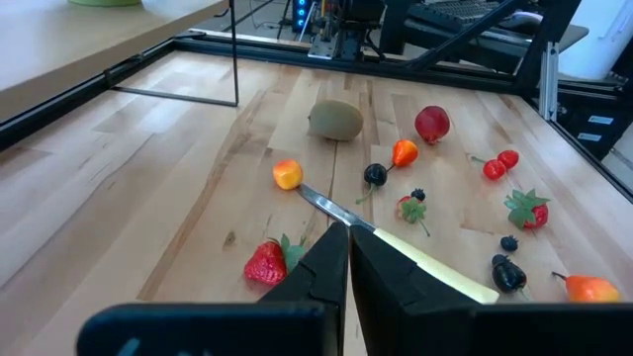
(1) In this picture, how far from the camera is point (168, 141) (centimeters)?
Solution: approx. 39.0 cm
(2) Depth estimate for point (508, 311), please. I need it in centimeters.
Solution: approx. 3.5 cm
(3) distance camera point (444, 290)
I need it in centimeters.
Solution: approx. 6.3 cm
